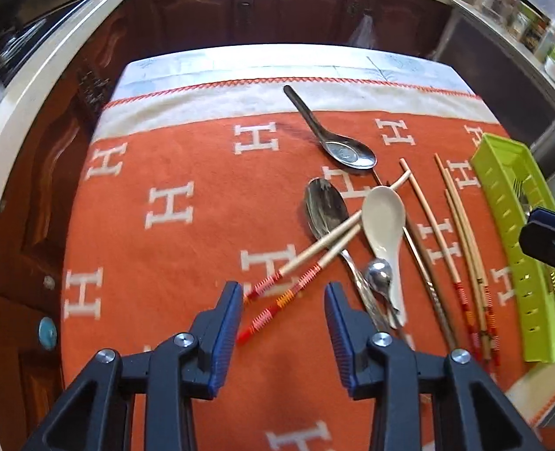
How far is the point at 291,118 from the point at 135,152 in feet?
0.59

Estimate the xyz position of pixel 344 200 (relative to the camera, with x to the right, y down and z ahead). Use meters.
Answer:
(0.064, -0.023, 0.252)

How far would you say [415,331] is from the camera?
0.20 m

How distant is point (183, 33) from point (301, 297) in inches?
33.34

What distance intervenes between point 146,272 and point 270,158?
161 mm

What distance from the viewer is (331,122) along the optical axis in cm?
29.8

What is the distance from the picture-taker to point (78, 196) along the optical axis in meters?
0.23

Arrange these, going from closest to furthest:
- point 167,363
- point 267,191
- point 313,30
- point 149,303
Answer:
point 167,363, point 149,303, point 267,191, point 313,30

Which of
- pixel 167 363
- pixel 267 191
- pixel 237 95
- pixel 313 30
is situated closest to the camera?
pixel 167 363

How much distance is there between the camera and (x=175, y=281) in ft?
0.68

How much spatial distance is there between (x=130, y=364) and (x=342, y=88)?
0.38m

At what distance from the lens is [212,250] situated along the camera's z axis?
22.2 centimetres

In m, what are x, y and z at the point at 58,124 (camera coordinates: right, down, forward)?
(-0.334, -0.148, 0.289)

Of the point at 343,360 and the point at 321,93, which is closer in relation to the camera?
the point at 343,360

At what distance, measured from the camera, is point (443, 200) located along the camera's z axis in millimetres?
262

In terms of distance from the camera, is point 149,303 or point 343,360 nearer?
point 343,360

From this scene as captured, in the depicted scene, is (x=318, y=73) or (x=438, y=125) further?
(x=318, y=73)

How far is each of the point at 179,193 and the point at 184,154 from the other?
4.7cm

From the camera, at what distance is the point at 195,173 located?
0.25 metres

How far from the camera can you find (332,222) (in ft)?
0.74

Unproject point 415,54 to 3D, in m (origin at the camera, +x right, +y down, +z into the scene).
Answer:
(0.560, -0.696, 0.840)

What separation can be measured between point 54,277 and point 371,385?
39.0 centimetres

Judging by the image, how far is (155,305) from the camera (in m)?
0.20
